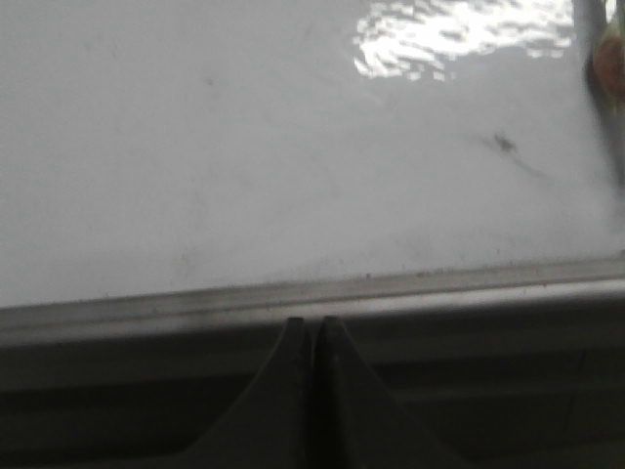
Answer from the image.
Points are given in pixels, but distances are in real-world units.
Measured point to point, the spot at pixel 440,113 and the spot at pixel 78,300 are 196 mm apart.
Depth-wise, of the spot at pixel 177,305 and the spot at pixel 296,349, the nearer is the spot at pixel 296,349.
Seen from the camera, the spot at pixel 440,113 lies at a depth of 228 mm.
The distance between the lens and the spot at pixel 548,119 is 221 mm.
Measured in 3D, the distance from the spot at pixel 102,155 to the spot at pixel 548,119 is 216 mm.
From the viewpoint of this photo, the spot at pixel 78,300 is 234 mm away.
